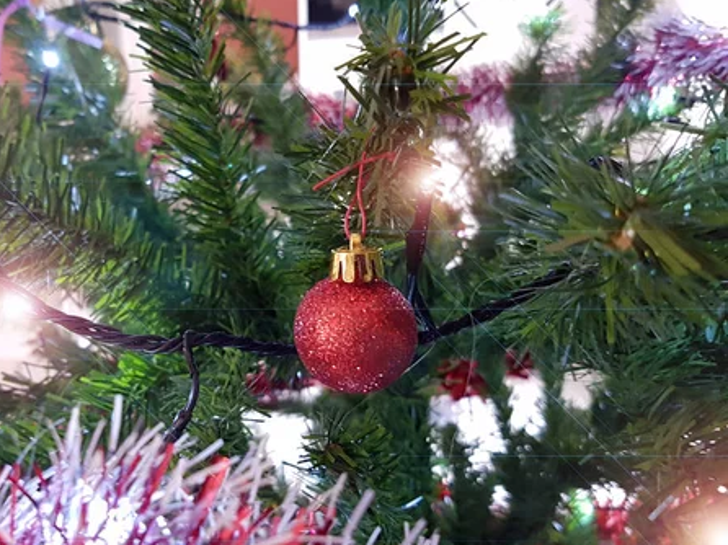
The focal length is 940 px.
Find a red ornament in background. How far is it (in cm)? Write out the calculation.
Location: (356, 325)
Edge pixels: (351, 235), (358, 392)
Size in the image = sqrt((358 - 351)^2 + (392 - 235)^2) = 157 px
Physical size ≈ 5.0 cm
Depth = focal length * physical size / size in the image = 940 * 5.0 / 157 = 29.9 cm
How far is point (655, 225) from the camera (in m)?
0.229
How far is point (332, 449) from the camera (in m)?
0.332
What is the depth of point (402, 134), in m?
0.289
